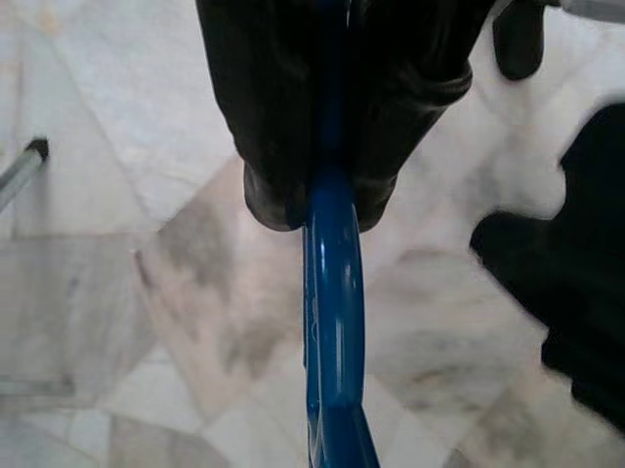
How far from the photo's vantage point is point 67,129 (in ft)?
1.931

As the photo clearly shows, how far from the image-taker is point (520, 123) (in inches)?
23.66

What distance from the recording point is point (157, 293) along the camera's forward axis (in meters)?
0.633

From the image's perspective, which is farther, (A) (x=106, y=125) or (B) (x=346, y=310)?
(A) (x=106, y=125)

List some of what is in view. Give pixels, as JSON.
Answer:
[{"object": "blue plastic hanger", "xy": [332, 323]}]

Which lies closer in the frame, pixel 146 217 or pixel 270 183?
pixel 270 183

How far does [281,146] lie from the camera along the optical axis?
0.209 ft

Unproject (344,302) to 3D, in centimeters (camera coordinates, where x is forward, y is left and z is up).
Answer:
(6.9, -0.5, -1.1)

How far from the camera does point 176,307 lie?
63.8cm

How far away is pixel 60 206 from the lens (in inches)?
23.84

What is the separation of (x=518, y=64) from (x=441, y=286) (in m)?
0.352

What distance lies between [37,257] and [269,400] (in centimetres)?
44.3

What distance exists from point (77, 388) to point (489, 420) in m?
0.727

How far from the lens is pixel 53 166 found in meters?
0.596

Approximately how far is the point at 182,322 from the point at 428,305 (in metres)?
0.406

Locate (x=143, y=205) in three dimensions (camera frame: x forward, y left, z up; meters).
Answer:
(0.608, 0.268, 0.053)

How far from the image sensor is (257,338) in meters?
0.649
